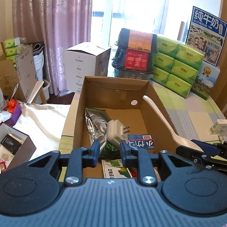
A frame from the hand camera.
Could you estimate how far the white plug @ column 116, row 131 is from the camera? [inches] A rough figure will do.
I'd say 13 inches.

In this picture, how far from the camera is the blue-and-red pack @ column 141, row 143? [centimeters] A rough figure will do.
Roughly 35 centimeters from the viewpoint.

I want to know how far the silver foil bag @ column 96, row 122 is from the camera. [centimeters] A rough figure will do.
Roughly 37 centimeters.

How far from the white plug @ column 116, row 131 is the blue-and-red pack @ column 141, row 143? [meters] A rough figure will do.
Around 0.08 meters.

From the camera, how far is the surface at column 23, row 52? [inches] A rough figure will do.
Maybe 30 inches.

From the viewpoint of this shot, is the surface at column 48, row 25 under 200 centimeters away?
yes

